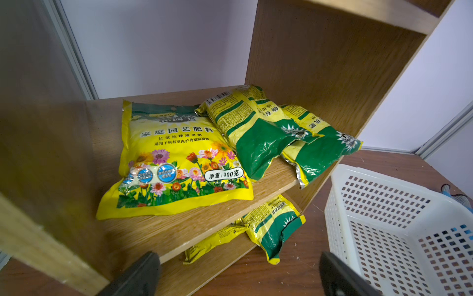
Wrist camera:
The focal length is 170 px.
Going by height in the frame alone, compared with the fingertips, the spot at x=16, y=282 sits lower.
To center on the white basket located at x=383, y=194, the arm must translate right.
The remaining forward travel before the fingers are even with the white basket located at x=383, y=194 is 214 mm.
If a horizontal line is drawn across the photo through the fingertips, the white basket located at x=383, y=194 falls above it.
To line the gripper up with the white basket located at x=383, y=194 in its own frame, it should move 312 mm right and 139 mm down.
